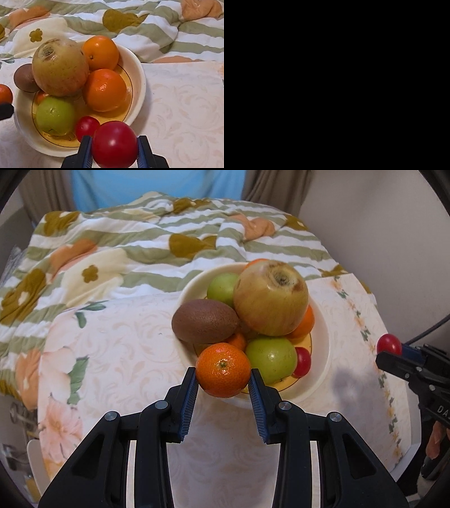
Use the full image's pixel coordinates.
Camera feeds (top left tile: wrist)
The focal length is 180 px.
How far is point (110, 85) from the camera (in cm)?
22.1
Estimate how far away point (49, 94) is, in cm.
21.1
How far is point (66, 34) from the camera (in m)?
0.689
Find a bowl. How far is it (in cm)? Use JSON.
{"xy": [136, 83], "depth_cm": 25.2}
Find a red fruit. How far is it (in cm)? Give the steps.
Position in the image: (114, 149)
Edges: (91, 146), (138, 146)
Apparent span = 138 - 91 = 47 px
Real span: about 2.9 cm
Distance from the camera = focal length * real span / apparent span = 180 * 2.9 / 47 = 11.1 cm
